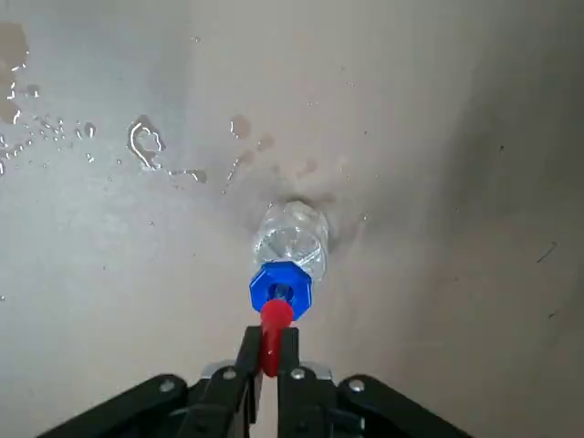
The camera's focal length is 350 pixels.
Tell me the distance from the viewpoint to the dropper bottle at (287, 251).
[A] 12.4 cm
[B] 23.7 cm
[B]
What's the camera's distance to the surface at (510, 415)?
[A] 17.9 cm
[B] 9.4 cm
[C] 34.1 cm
[C]
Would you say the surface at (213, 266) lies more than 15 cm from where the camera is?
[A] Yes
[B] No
[A]
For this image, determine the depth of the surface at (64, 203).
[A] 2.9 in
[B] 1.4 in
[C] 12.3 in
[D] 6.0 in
[C]
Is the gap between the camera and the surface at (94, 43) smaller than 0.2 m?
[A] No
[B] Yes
[A]
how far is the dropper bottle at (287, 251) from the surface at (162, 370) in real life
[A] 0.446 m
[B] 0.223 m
[B]
